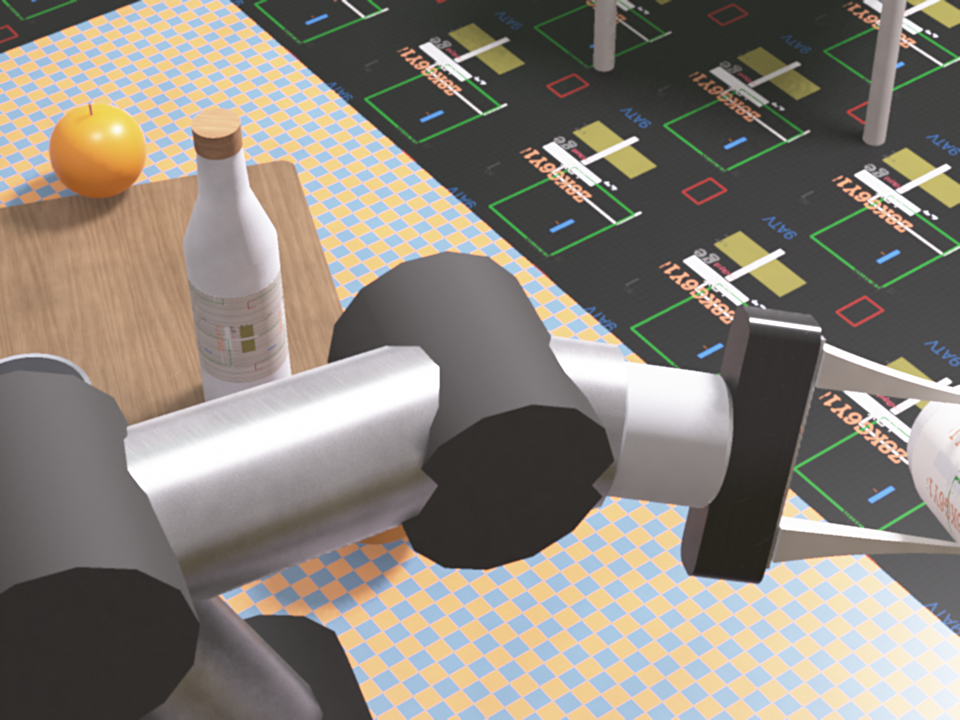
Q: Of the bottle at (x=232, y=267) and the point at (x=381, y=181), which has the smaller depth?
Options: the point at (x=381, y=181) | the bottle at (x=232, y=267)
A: the bottle at (x=232, y=267)
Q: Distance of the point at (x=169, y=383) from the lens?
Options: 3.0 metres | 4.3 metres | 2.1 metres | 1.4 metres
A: 1.4 metres
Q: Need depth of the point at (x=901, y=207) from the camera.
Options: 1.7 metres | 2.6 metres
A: 2.6 metres
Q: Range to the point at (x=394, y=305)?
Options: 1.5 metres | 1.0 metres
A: 1.0 metres
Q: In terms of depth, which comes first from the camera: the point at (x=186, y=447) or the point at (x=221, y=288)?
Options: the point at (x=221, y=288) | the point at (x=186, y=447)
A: the point at (x=186, y=447)
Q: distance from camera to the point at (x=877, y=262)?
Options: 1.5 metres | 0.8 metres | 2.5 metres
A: 2.5 metres
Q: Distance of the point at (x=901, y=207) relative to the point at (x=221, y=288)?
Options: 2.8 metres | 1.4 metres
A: 1.4 metres
